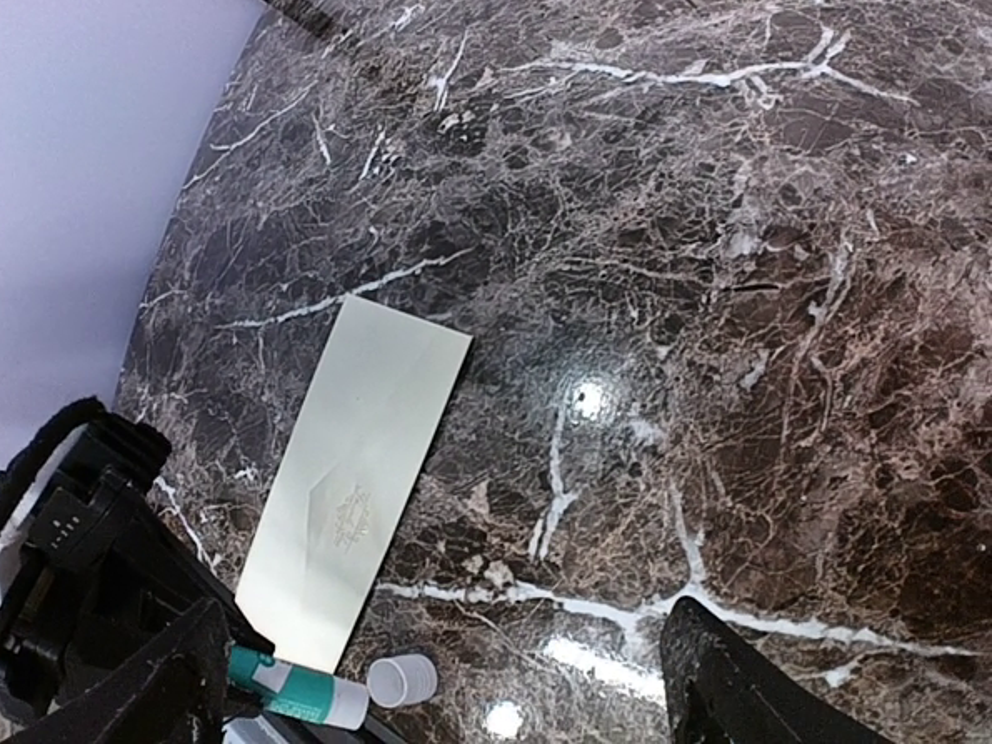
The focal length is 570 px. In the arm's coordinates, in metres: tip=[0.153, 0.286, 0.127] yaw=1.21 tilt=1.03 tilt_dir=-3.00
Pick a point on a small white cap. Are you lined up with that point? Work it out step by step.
Small white cap: pixel (404, 678)
Spot straight below the gripper: (660, 593)
Error right in the image ≈ -0.106 m
Error up in the image ≈ -0.036 m
Image right, in the arm's axes = (cos(yaw), sin(yaw)) = (cos(1.21), sin(1.21)) = (0.353, 0.936)
Image up, in the arm's axes = (-sin(yaw), cos(yaw)) = (-0.936, 0.353)
Move = error right × image right + error up × image up = -0.106 × (0.353, 0.936) + (-0.036) × (-0.936, 0.353) = (-0.004, -0.112) m
New position = tip + move = (0.153, 0.286) + (-0.004, -0.112) = (0.149, 0.174) m
Distance to move = √((-0.004)² + (-0.112)²) = 0.112 m
Lined up (within 0.02 m)? 0.112 ≥ 0.02, so no
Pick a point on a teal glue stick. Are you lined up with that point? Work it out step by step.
Teal glue stick: pixel (297, 693)
Spot straight below the gripper: (660, 593)
Error right in the image ≈ -0.124 m
Error up in the image ≈ -0.040 m
Image right, in the arm's axes = (cos(yaw), sin(yaw)) = (cos(1.21), sin(1.21)) = (0.353, 0.936)
Image up, in the arm's axes = (-sin(yaw), cos(yaw)) = (-0.936, 0.353)
Move = error right × image right + error up × image up = -0.124 × (0.353, 0.936) + (-0.040) × (-0.936, 0.353) = (-0.006, -0.130) m
New position = tip + move = (0.153, 0.286) + (-0.006, -0.130) = (0.147, 0.156) m
Distance to move = √((-0.006)² + (-0.130)²) = 0.130 m
Lined up (within 0.02 m)? 0.130 ≥ 0.02, so no
